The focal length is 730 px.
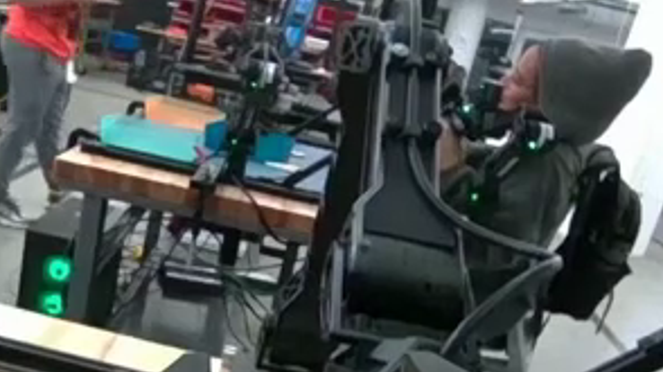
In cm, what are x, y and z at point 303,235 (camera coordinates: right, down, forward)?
(-7.2, 12.1, 174.9)

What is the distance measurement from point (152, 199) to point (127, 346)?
37.61 inches

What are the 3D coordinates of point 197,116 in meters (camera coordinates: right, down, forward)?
(-0.450, -0.229, 2.422)

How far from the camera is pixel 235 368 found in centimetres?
79.9

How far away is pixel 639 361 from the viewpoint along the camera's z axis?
0.69 metres

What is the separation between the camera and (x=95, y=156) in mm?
1819

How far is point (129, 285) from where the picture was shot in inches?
101.48

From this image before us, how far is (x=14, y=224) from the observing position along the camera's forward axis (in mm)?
3672

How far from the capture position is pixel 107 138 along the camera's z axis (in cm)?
191.3

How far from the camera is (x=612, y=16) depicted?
5.52 meters

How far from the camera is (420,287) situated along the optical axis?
393mm

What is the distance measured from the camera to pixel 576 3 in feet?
18.05

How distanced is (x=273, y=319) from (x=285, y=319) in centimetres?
2.7

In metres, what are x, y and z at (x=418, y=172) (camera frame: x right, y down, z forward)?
(0.050, -0.007, 0.445)
